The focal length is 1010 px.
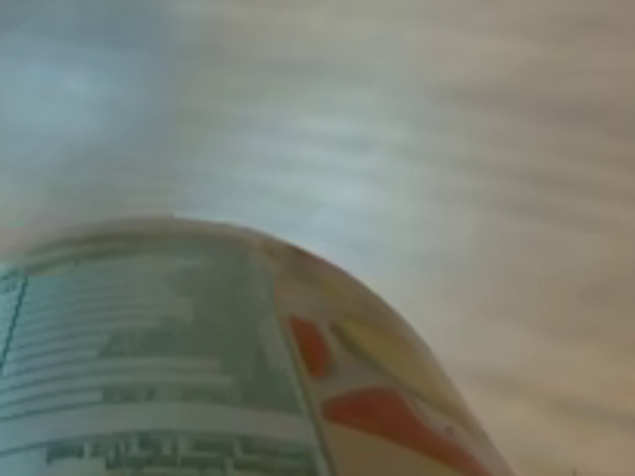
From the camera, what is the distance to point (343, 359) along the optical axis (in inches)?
3.31

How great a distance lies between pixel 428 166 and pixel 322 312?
0.144m

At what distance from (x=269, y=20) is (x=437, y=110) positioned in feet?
0.137

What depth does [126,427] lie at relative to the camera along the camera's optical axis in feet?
0.231

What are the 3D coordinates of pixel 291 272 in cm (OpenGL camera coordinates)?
(-0.3, -0.3, -9.5)

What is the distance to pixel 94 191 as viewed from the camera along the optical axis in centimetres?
27.9

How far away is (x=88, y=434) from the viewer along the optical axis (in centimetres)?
7.0

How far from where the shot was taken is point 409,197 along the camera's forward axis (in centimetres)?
23.7

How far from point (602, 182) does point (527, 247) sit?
0.078 ft

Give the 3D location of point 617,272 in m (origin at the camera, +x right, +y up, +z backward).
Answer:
(0.062, -0.007, -0.226)

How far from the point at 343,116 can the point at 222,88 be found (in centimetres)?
3.1

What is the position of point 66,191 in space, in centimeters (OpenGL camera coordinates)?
(-7.2, 1.3, -28.3)

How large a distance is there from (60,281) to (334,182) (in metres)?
0.158

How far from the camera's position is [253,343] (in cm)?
8.2

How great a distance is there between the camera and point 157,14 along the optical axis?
237mm

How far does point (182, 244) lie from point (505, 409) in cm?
18.0

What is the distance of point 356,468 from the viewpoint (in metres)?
0.072

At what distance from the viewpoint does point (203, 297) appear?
0.087 meters
